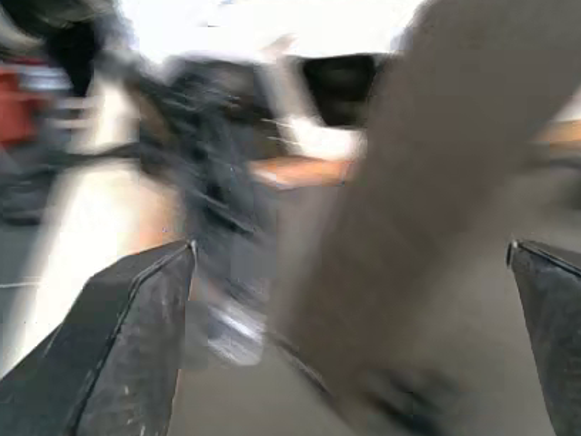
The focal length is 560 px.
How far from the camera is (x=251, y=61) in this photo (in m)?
0.236

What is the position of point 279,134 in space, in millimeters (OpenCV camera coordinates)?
(-4, -36, 241)

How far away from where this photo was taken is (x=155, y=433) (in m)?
0.078

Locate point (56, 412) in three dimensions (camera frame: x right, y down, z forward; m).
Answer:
(-0.024, 0.020, 0.059)

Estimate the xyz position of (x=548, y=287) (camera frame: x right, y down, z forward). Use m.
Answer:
(0.041, 0.011, 0.087)

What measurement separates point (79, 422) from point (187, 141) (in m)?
0.176

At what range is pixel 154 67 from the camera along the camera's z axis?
0.750 feet

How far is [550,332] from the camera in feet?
0.284

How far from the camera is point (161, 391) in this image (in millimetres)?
81

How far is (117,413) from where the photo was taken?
2.60 inches

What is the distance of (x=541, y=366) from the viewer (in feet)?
0.298

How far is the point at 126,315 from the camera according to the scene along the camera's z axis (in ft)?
0.232

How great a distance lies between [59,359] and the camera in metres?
0.065
